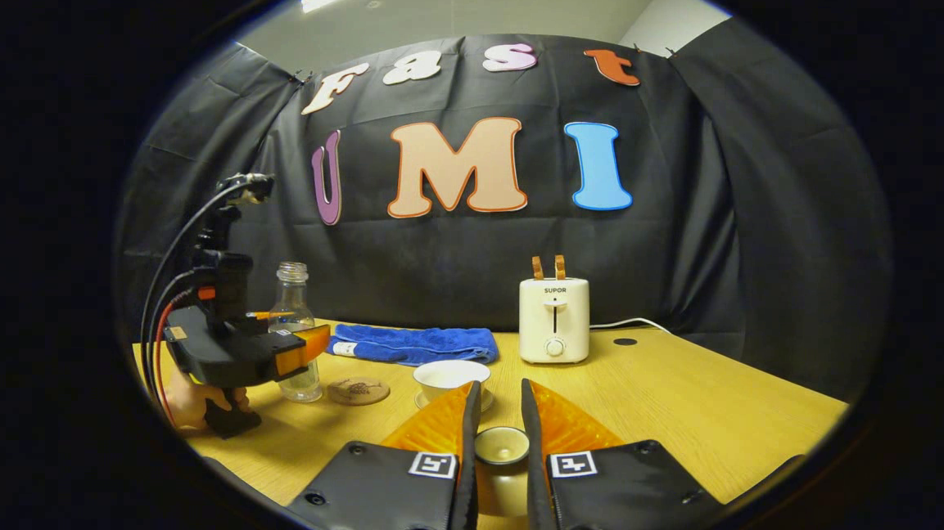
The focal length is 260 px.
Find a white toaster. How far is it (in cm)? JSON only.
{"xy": [553, 298], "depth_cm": 44.2}
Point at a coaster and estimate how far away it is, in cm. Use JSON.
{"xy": [352, 391], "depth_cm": 29.5}
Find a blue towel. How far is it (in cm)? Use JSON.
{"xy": [399, 346], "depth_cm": 48.5}
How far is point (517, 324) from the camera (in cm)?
71.5
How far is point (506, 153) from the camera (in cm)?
65.6
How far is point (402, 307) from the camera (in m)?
0.741
